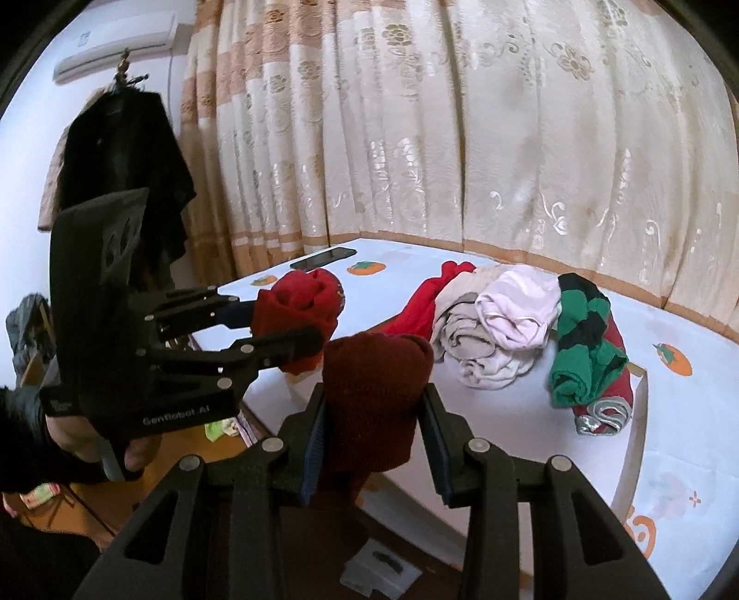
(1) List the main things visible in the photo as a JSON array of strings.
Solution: ["black grippers", "rolled cloth items", "shallow white box", "table", "patterned tablecloth", "phone", "curtains", "air conditioner", "hanging clothes"]
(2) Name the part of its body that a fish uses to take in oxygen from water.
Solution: A fish uses its gills to take in oxygen from water.
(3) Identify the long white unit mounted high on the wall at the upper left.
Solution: It is an air conditioner.
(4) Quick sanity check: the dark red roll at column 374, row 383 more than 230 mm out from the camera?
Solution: no
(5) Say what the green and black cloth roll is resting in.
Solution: In the shallow white box
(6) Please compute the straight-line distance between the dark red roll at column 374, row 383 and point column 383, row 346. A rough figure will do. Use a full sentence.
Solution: Measured point to point, the dark red roll at column 374, row 383 and point column 383, row 346 are 15 mm apart.
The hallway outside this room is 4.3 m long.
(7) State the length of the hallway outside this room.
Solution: 4.3 m
